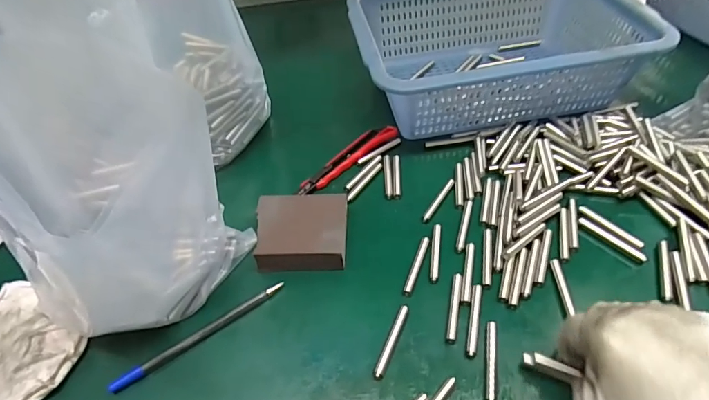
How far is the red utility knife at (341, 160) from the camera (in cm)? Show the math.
Opposite edges: (297, 193), (395, 126)
Physical size across the line of sight: about 12.6 cm
Size in the image = sqrt((395 - 297)^2 + (193 - 126)^2) = 119 px
Focal length: about 450 px
Distance from the camera = focal length * physical size / size in the image = 450 * 12.6 / 119 = 47.6 cm
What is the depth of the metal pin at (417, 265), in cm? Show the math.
Opposite edges: (427, 236), (405, 295)
Physical size across the line of sight: about 5.3 cm
Size in the image = sqrt((427 - 405)^2 + (295 - 236)^2) = 63 px
Distance from the camera = focal length * physical size / size in the image = 450 * 5.3 / 63 = 37.9 cm
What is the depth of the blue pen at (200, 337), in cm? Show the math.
Opposite edges: (108, 391), (283, 286)
Physical size across the line of sight: about 16.0 cm
Size in the image = sqrt((283 - 108)^2 + (391 - 286)^2) = 204 px
Distance from the camera = focal length * physical size / size in the image = 450 * 16.0 / 204 = 35.3 cm
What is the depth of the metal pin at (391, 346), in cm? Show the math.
Opposite edges: (406, 305), (376, 379)
Physical size across the line of sight: about 6.0 cm
Size in the image = sqrt((406 - 376)^2 + (379 - 305)^2) = 80 px
Distance from the camera = focal length * physical size / size in the image = 450 * 6.0 / 80 = 33.8 cm
